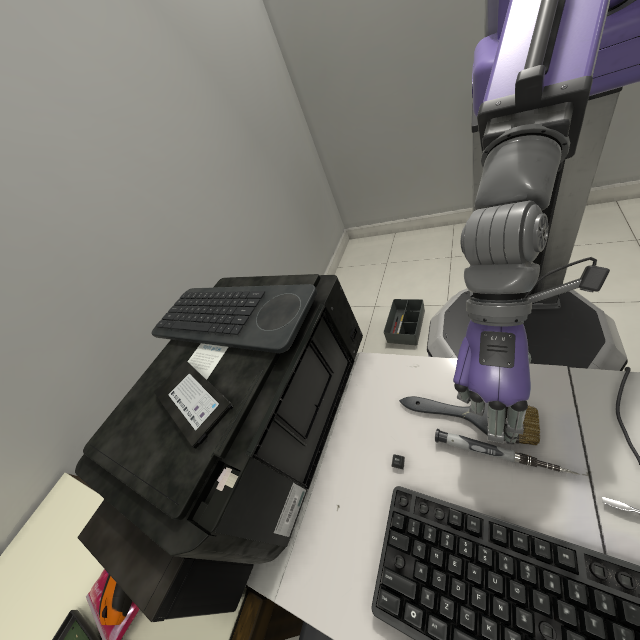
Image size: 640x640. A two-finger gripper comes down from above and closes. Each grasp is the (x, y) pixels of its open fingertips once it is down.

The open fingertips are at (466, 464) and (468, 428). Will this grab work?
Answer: Yes

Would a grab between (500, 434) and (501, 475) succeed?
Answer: Yes

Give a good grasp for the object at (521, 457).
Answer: [[499, 440], [499, 468]]

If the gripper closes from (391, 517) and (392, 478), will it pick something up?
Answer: No

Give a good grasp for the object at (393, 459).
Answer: [[397, 440], [399, 484]]

